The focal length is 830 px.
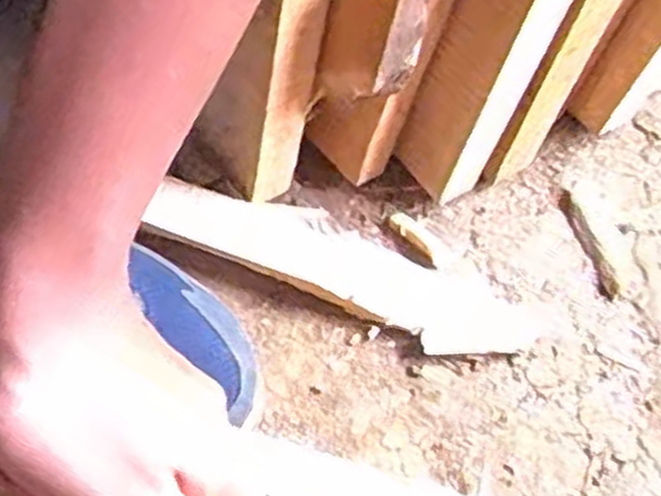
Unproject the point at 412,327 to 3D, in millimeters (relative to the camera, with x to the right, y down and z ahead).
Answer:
(49, 48, 498)

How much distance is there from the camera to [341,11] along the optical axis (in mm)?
410

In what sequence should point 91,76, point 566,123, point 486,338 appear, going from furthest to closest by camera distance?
point 566,123, point 486,338, point 91,76

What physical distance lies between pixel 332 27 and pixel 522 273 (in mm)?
209

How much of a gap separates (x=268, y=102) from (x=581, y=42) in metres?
0.184

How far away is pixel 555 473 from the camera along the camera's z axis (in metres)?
0.477

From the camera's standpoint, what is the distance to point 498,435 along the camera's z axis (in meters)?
0.484

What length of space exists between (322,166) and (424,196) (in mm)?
72

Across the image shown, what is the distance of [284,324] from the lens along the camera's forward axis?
501 millimetres

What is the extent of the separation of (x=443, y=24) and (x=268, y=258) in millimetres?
167

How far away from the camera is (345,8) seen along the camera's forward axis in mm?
407

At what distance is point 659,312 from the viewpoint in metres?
0.530

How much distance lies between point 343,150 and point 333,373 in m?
0.139

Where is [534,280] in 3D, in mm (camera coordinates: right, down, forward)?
(130, 21, 529)

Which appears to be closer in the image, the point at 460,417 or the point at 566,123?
the point at 460,417

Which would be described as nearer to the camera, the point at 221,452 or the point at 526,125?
the point at 221,452

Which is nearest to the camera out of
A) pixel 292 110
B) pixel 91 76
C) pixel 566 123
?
pixel 91 76

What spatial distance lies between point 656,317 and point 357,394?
0.654 feet

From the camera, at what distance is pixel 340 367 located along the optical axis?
0.496m

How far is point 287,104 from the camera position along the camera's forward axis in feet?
1.471

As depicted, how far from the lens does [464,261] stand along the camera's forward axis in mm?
533

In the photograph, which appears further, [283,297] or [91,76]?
[283,297]

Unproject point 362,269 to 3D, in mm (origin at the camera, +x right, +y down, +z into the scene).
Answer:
(19, 13, 497)
